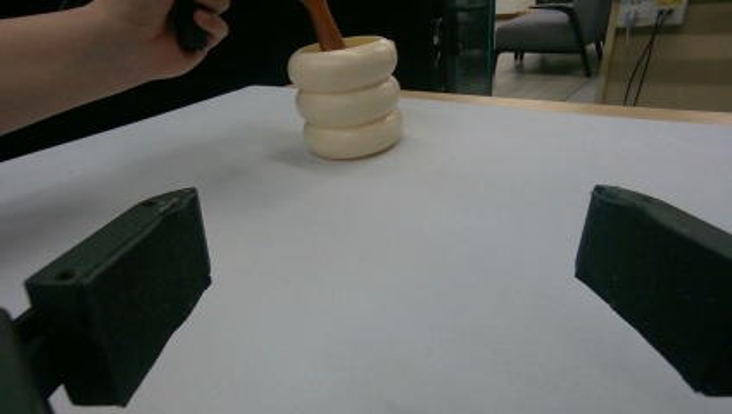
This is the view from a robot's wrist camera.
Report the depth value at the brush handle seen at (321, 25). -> About 0.348 m.
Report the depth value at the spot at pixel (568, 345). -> About 0.160 m.
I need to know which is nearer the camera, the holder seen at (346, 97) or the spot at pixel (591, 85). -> The holder seen at (346, 97).
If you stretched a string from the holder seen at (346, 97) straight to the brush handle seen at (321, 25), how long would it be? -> About 0.078 m.
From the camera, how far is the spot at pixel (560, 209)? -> About 0.247 m.
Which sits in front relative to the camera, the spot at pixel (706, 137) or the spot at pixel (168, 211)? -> The spot at pixel (168, 211).
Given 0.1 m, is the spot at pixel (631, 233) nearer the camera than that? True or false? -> True.
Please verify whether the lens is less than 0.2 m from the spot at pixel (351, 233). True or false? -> False.
